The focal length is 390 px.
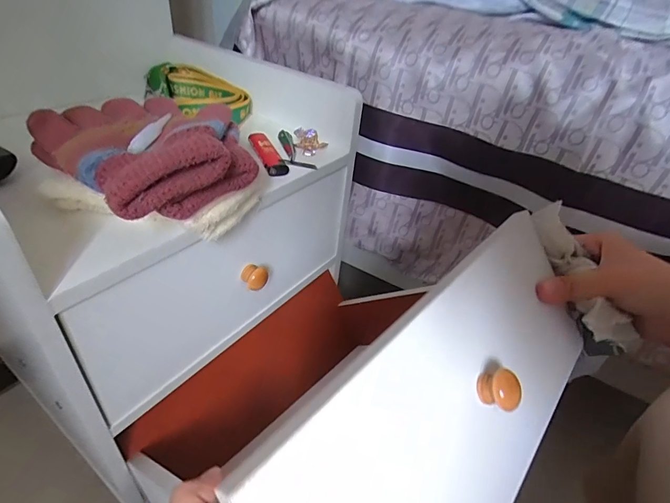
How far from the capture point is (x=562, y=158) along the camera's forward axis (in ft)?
1.309

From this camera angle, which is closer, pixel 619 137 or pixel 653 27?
pixel 619 137

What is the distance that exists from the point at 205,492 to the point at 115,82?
46.8 cm

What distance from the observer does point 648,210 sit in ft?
1.273

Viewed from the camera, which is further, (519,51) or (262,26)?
(262,26)

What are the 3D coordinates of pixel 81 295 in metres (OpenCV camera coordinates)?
(-0.152, 0.026, 0.236)

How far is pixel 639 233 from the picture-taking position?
402 millimetres

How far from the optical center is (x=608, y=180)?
39.0cm

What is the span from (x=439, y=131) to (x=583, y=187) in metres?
0.159

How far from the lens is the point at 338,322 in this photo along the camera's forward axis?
58.0cm

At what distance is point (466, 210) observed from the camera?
1.632ft

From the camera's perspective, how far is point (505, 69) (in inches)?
15.75

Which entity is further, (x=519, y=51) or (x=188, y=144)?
(x=519, y=51)

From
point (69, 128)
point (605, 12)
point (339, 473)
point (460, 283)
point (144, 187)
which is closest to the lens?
point (339, 473)

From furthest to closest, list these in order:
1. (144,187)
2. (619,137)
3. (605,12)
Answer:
1. (605,12)
2. (619,137)
3. (144,187)

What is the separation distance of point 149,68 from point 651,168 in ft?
1.815

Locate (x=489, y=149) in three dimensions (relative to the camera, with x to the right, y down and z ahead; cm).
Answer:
(17.1, -11.3, 43.6)

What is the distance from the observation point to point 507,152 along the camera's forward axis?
16.73 inches

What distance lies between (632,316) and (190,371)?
0.370 meters

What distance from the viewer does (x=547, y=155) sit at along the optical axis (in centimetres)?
40.8

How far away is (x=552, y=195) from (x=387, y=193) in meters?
0.186

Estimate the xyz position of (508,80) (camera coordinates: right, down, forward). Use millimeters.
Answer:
(177, -174, 401)

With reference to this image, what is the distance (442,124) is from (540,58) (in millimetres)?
112
